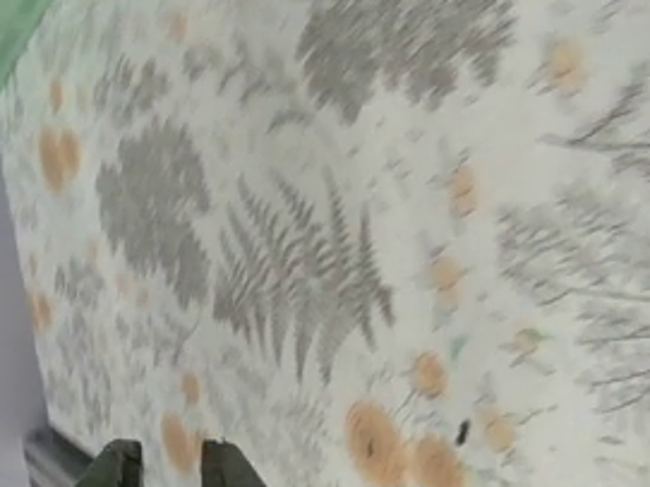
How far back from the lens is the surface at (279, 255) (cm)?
47.9 cm
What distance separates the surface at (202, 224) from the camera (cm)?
53.4 cm
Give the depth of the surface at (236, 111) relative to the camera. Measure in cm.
48.3 cm
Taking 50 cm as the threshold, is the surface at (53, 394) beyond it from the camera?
yes
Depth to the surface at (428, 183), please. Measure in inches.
15.1 in
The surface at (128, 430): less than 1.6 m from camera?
yes
